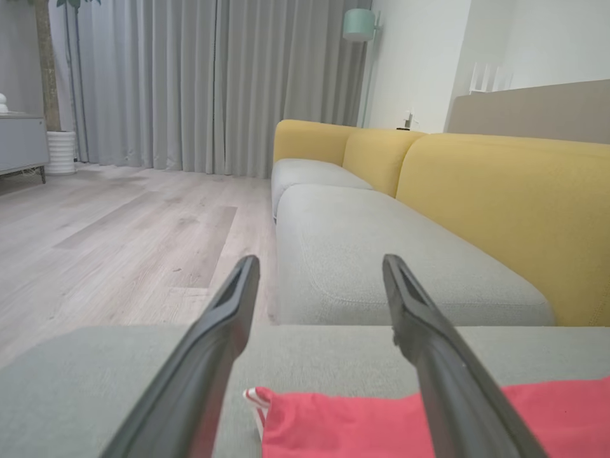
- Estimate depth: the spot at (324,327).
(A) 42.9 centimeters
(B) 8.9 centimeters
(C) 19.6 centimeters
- A
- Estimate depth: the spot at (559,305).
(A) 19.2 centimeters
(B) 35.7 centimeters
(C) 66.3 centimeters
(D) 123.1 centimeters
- C
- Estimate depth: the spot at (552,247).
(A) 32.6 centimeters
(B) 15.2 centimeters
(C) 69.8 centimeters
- C
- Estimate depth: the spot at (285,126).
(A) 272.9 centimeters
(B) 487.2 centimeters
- A
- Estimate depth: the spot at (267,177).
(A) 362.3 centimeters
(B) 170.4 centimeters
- A
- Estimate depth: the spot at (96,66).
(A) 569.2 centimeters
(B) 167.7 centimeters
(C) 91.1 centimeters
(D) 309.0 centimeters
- D
